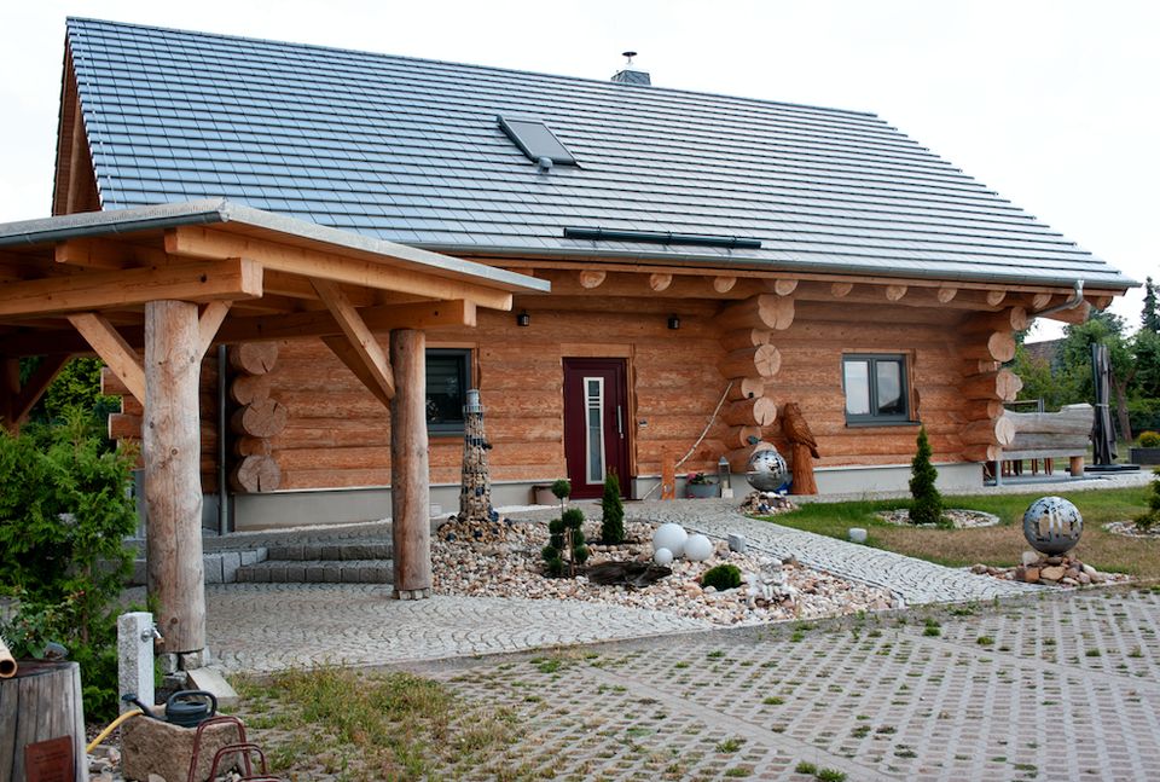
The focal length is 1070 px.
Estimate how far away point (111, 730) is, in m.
4.473
